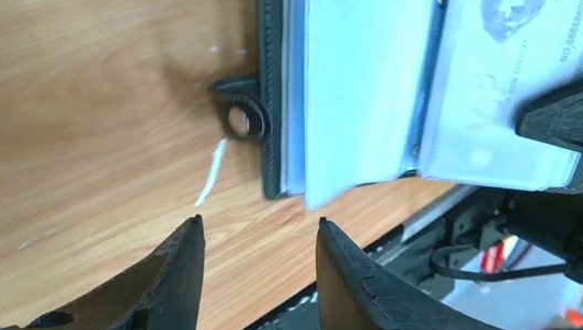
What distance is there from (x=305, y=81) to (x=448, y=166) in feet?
0.289

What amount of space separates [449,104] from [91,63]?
149mm

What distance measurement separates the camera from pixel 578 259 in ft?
1.230

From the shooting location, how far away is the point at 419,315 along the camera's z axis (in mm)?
79

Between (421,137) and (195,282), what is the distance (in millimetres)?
140

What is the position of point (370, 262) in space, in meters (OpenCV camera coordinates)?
(0.018, 0.022, 0.109)

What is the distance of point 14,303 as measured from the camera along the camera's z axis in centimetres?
17.8

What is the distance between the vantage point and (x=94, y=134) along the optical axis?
0.572 ft

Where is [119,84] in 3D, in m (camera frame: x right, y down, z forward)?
(-0.064, -0.030, 0.174)

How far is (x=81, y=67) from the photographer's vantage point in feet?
0.532

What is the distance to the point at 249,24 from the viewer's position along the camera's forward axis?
200mm

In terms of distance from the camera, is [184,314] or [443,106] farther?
[443,106]

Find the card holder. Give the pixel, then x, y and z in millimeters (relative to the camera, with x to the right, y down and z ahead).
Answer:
[460,71], at (71, -39, 206)

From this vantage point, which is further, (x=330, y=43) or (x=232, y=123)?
(x=232, y=123)

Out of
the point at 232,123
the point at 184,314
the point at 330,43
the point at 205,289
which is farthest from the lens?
the point at 205,289

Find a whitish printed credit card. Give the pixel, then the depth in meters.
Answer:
[510,60], 0.200 meters

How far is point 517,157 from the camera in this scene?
8.64 inches

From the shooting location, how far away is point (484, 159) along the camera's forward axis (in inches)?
8.76

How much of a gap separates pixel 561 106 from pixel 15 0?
0.205 meters
